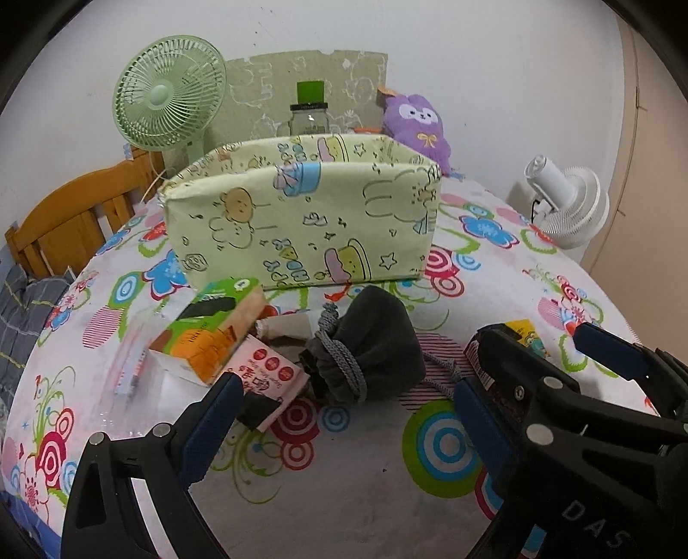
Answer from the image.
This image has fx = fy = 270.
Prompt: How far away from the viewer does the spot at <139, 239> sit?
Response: Its depth is about 29.1 centimetres.

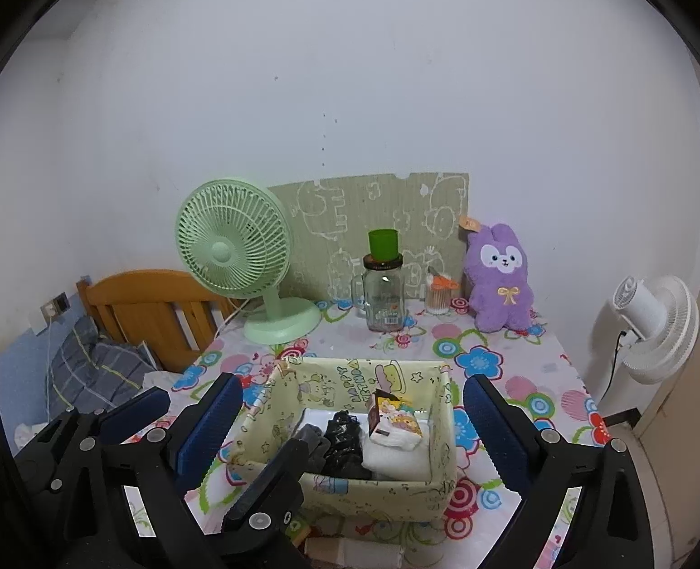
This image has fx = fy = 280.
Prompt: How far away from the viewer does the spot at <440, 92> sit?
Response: Its depth is about 44.4 centimetres.

